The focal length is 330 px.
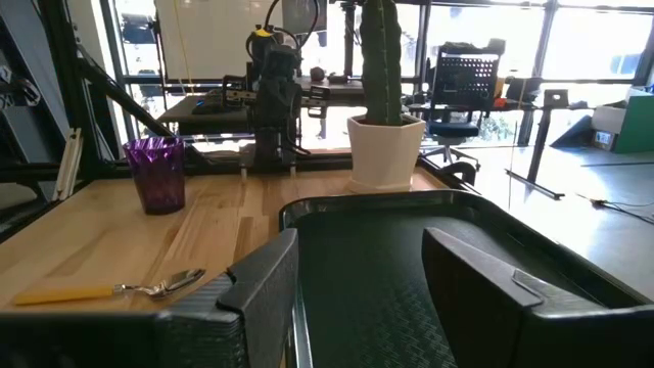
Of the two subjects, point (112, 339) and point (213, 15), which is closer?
point (112, 339)

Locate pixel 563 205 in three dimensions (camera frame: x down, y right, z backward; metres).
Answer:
(0.191, 2.174, -3.082)

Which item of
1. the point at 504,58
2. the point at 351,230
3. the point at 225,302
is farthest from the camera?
the point at 504,58

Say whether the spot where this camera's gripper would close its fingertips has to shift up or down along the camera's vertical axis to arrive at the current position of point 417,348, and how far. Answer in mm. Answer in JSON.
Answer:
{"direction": "down", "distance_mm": 131}

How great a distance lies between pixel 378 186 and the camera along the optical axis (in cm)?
63.1

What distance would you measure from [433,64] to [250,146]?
86.49 inches

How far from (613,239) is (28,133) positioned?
4.43 m

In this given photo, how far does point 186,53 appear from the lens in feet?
8.78

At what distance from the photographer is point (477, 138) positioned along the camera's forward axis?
4.03 metres

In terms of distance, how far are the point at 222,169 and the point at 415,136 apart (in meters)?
0.44

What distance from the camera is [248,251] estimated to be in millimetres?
452

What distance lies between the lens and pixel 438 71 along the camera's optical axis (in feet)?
8.59

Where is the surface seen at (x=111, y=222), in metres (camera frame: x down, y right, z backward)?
(0.059, -0.352, -0.524)

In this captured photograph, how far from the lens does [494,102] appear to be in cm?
284.1

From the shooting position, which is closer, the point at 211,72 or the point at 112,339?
the point at 112,339

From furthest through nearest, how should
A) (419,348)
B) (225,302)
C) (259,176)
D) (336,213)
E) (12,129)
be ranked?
(12,129)
(259,176)
(336,213)
(419,348)
(225,302)

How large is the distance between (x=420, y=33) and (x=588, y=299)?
3726mm

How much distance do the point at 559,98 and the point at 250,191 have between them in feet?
11.30

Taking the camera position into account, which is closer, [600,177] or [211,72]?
[211,72]

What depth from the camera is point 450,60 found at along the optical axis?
8.517ft

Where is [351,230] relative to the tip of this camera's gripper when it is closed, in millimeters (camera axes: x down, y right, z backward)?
(51, 18, -402)

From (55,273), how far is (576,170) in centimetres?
485.7

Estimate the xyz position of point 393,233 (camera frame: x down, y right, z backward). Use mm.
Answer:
(73, 94, -503)

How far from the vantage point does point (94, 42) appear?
2.91m

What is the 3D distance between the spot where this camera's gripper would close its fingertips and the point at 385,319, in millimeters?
259

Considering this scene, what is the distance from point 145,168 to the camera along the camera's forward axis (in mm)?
523

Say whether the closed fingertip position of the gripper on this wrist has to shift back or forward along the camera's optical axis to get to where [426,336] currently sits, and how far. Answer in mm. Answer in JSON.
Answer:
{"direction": "forward", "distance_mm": 205}
